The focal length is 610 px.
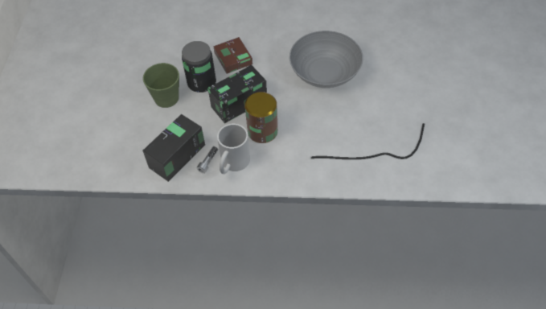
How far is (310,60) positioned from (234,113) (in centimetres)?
26.5

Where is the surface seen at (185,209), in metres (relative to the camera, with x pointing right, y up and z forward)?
(-0.316, -0.198, 2.198)

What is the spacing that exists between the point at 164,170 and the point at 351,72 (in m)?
0.540

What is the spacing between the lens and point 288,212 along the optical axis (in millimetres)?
2180

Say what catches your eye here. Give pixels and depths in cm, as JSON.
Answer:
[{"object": "box", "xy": [235, 92], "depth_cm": 145.2}, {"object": "jar", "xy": [199, 66], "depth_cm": 147.0}, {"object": "can", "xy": [261, 117], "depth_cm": 137.1}]

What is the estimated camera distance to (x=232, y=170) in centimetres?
141.7

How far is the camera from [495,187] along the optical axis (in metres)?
1.376

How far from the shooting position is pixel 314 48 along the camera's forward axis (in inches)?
63.05

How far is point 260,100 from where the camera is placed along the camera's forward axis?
139.4 cm

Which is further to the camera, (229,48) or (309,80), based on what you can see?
(229,48)

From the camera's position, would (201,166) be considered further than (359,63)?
No

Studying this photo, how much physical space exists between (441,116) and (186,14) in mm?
758

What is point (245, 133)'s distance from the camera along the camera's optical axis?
137.1 centimetres

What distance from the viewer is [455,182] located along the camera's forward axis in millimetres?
1386

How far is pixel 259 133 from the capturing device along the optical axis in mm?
1422

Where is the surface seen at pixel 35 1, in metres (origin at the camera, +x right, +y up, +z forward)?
(-0.696, 0.449, 1.771)

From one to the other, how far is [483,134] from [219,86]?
2.100 ft

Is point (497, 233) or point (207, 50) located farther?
point (497, 233)
